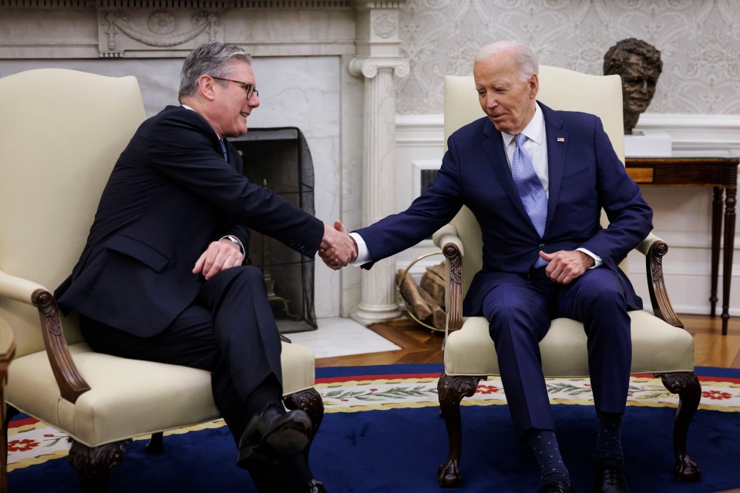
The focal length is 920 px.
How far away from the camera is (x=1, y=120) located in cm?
246

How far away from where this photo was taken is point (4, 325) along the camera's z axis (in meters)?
1.81

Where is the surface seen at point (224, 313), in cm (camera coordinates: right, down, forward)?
(-36, 17, 228)

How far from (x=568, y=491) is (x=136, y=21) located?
2896 millimetres

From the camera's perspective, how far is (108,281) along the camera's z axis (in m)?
2.36

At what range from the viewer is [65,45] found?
13.3ft

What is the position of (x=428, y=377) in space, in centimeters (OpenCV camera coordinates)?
(23, 51, 359)

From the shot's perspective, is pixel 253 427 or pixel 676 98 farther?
pixel 676 98

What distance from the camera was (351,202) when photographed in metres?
4.59

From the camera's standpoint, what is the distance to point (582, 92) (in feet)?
10.1

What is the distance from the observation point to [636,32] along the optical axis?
4.71m

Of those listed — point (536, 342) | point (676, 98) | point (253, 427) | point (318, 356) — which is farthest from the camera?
point (676, 98)

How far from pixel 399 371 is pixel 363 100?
147 centimetres

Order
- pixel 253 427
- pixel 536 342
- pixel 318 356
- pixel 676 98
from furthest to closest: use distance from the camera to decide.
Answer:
pixel 676 98, pixel 318 356, pixel 536 342, pixel 253 427

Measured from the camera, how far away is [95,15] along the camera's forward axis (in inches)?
161

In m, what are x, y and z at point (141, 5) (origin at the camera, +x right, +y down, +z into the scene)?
(-1.02, -1.08, 4.11)

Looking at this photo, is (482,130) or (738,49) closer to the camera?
(482,130)

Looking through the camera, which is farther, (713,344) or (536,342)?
(713,344)

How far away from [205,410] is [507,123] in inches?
49.5

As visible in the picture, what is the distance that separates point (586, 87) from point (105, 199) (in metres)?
1.63

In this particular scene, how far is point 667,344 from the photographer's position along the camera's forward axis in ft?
8.27

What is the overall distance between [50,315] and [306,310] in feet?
7.63

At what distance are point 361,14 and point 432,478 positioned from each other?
2.52 meters
